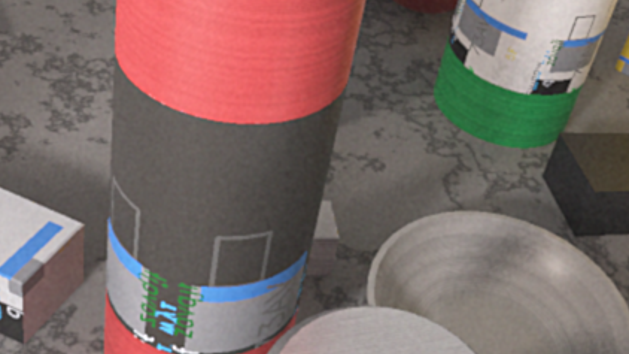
the depth at the block at (611,184)? (Unit: centimetres) Roughly is fine. Leave out the unit.
=> 48
Need the farther of the spot at pixel (181,262) and the bowl at (516,311) from the camera.
=> bowl at (516,311)
Need to know the nearer one: the spot at pixel (313,341) or the spot at pixel (483,84).
=> spot at pixel (313,341)
The spot at pixel (555,263) — depth? (Unit: centimetres) Roughly is fine. Leave out the unit.
=> 44
